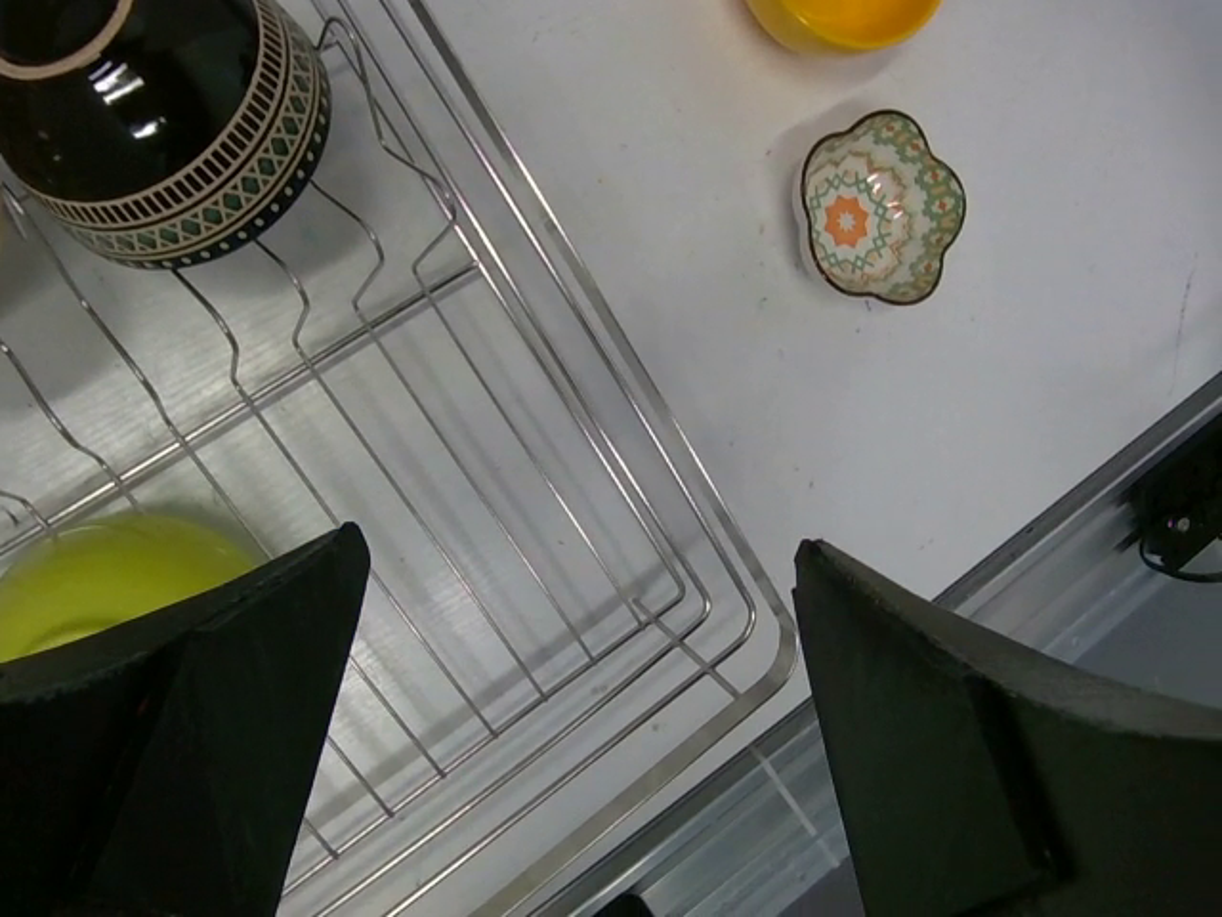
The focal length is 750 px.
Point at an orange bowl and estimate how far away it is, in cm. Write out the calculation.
Position in the image: (867, 29)
Endpoints: (762, 25), (923, 25)
Apparent span = 923 - 762 = 161 px
Actual span ≈ 7.7 cm
Depth = focal length · actual span / apparent span = 750 · 7.7 / 161 = 35.9 cm
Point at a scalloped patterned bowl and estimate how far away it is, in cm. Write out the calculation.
Position in the image: (881, 201)
Endpoints: (844, 290), (913, 121)
Apparent span = √((913 - 844)² + (290 - 121)²) = 183 px
Actual span ≈ 9.2 cm
Depth = focal length · actual span / apparent span = 750 · 9.2 / 183 = 37.7 cm
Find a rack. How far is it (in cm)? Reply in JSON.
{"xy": [409, 363], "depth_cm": 35.7}
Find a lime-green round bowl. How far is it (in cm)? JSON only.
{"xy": [117, 568], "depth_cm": 26.6}
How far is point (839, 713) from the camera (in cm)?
12.0
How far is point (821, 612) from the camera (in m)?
0.131
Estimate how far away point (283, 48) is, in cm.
24.4
